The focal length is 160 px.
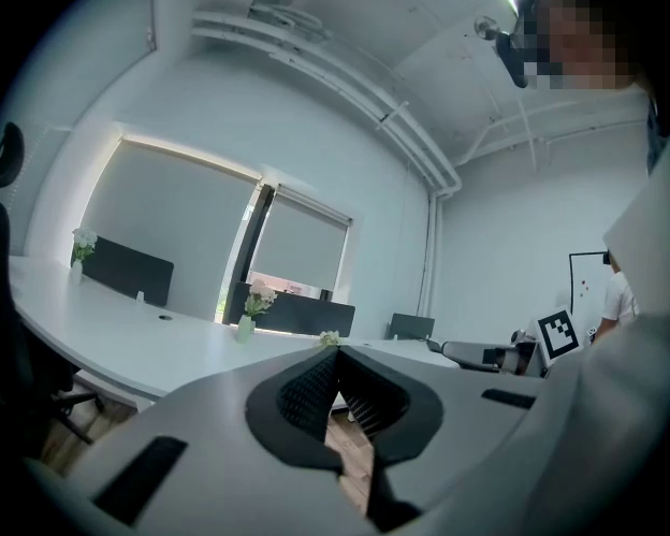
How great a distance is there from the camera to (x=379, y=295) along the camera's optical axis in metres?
1.397

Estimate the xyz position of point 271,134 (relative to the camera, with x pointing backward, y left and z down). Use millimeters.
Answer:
(-906, 447, -938)

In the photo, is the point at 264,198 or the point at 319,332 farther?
the point at 264,198

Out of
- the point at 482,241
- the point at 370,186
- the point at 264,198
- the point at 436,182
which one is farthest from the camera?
the point at 436,182

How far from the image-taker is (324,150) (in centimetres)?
113.0

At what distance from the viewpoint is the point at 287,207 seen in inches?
46.11

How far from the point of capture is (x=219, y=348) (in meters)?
0.497

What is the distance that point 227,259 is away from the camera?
914 millimetres

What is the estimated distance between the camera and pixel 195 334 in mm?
518

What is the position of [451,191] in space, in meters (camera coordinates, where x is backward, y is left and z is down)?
(-1.754, -1.532, -1.002)

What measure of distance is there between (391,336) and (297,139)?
1774 mm

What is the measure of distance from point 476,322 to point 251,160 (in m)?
2.503

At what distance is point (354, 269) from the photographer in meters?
1.252

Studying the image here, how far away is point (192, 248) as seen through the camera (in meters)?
0.801

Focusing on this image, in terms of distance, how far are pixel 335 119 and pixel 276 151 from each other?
764mm

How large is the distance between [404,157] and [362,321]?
195.9 cm

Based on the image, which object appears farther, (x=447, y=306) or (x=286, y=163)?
(x=447, y=306)

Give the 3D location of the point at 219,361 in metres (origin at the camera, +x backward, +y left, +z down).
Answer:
(-0.416, 0.371, 0.303)

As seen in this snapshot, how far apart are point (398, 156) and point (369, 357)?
7.342ft

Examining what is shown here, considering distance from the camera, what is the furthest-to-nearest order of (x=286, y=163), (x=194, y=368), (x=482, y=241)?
(x=482, y=241) → (x=286, y=163) → (x=194, y=368)

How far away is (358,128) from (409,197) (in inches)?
37.17

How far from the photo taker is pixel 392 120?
3.941 feet
